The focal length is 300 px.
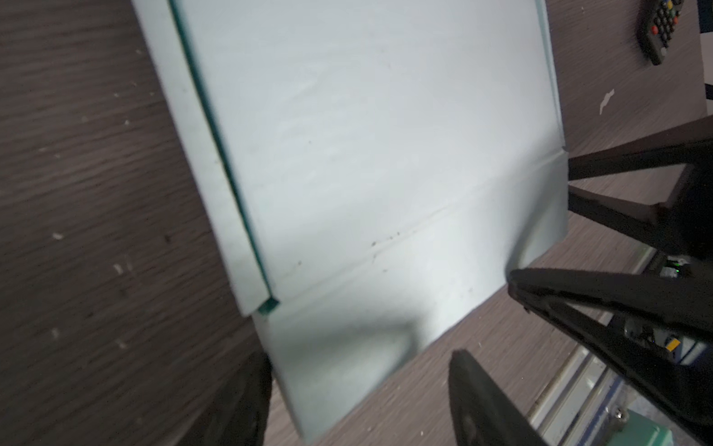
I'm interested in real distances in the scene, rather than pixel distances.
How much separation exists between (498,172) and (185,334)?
12.7 cm

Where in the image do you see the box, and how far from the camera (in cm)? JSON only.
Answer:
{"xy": [381, 101], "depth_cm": 8.8}

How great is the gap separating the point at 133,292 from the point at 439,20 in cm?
12.9

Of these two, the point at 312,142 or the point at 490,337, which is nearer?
the point at 312,142

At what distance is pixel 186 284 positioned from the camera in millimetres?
105

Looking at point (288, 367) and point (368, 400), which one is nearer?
point (288, 367)

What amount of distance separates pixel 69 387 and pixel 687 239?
0.254m

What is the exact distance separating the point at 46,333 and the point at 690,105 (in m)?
0.583

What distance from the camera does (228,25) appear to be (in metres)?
0.065

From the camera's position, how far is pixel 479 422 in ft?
0.250

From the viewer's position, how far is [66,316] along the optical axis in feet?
0.298

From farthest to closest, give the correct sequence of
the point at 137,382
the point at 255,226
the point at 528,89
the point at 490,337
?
the point at 490,337
the point at 528,89
the point at 137,382
the point at 255,226

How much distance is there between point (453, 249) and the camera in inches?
4.29

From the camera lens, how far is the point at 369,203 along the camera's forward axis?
0.291 feet

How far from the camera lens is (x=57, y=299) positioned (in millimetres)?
89

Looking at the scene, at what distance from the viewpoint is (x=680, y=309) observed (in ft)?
0.298

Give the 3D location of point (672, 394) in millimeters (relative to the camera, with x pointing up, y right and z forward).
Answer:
(-56, 111, 112)

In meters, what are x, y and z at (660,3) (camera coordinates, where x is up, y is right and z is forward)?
(0.191, 0.283, 0.265)
